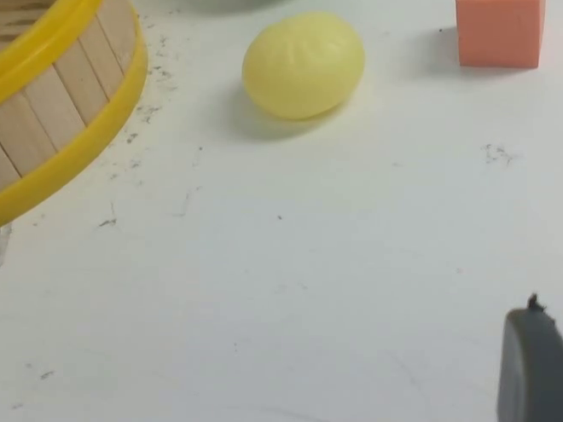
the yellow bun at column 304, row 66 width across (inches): 2
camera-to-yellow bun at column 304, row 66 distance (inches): 12
